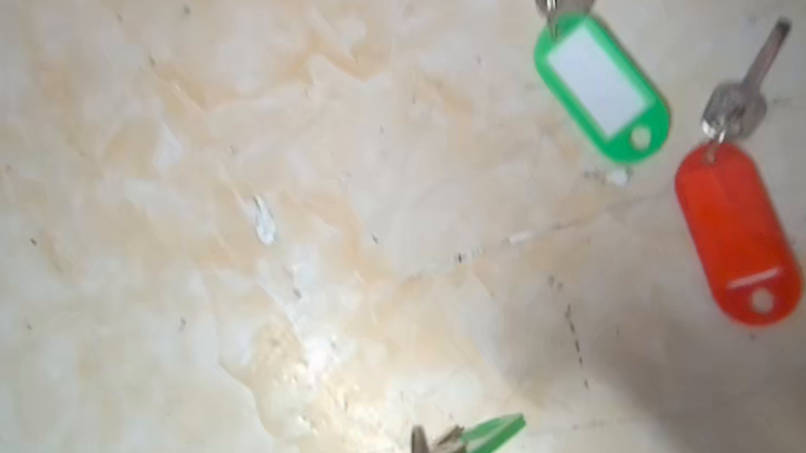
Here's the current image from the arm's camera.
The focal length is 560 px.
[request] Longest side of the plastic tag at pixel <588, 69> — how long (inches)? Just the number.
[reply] 1.8
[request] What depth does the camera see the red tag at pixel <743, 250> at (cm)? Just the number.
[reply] 15.5
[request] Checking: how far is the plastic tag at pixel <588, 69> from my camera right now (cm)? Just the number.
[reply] 17.3
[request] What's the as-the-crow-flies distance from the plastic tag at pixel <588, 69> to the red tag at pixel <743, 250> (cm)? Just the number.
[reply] 6.6
